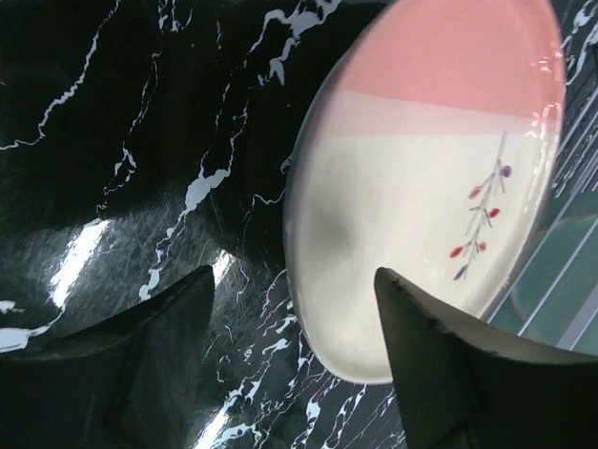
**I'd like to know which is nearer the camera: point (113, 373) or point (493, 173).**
point (113, 373)

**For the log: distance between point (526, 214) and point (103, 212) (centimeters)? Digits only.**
25.7

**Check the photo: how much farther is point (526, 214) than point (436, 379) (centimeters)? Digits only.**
16.6

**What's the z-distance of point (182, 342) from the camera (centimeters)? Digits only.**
10.5

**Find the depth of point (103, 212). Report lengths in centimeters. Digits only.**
16.4

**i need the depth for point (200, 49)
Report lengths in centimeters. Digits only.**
16.1

